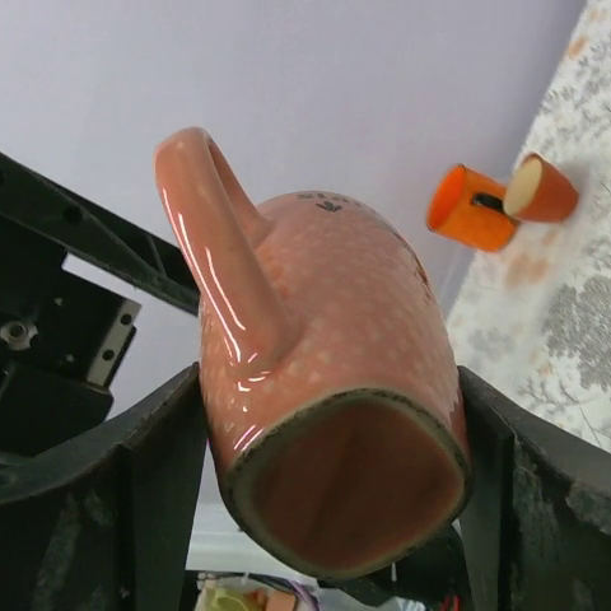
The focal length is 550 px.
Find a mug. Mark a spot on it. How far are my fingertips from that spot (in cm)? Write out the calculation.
Where the fingertips would meet: at (326, 379), depth ≈ 14.9 cm
Mug: at (337, 429), depth ≈ 9.7 cm
Forward = object depth - fingertip depth = 9.7 - 14.9 = -5.2 cm
Right of the fingertips ≈ 0.2 cm
Down from the fingertips ≈ 0.2 cm
Distance = √(forward² + right² + down²) = √((-5.2)² + 0.2² + 0.2²) = 5.2 cm
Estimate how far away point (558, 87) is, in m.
0.686
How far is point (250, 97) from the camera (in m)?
0.702
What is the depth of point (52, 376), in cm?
24.5
